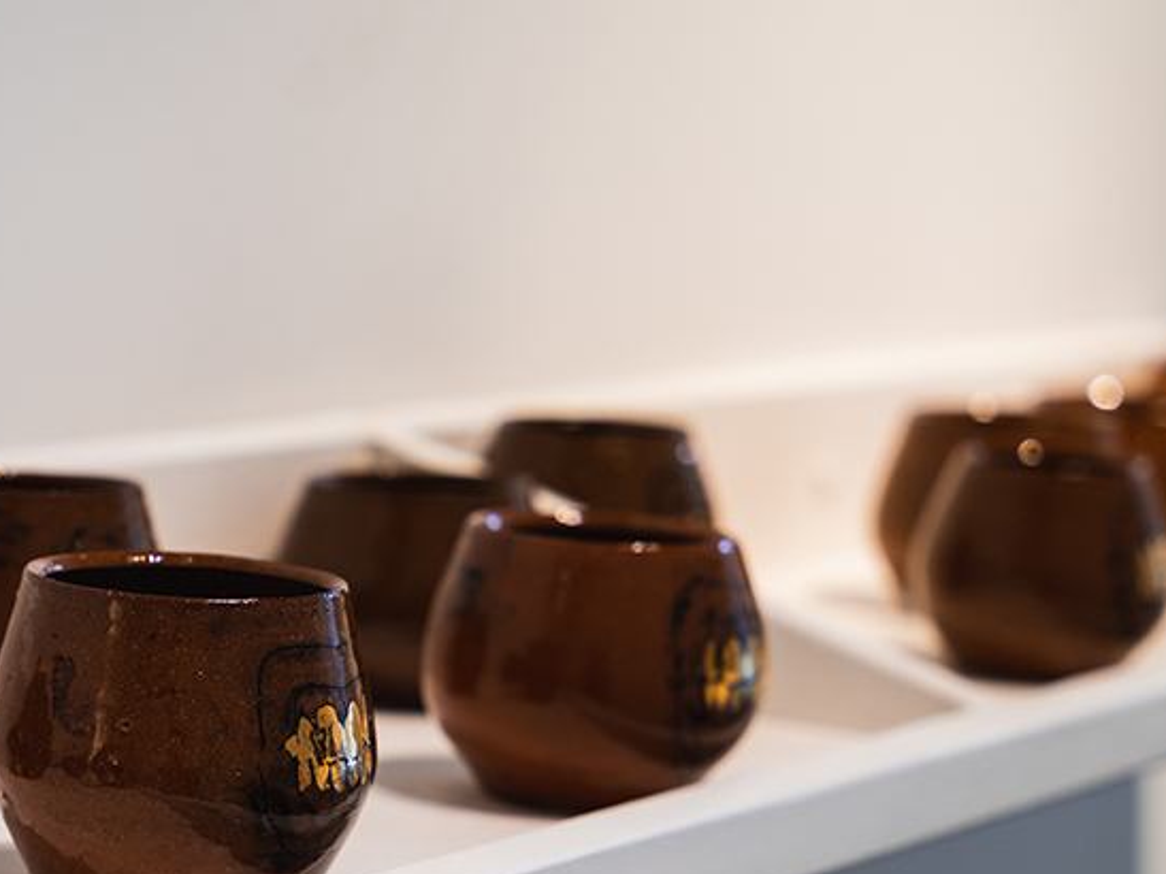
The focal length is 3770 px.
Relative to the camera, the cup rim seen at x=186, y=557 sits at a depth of 92.5 centimetres.
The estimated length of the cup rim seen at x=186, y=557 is 7.6 centimetres.
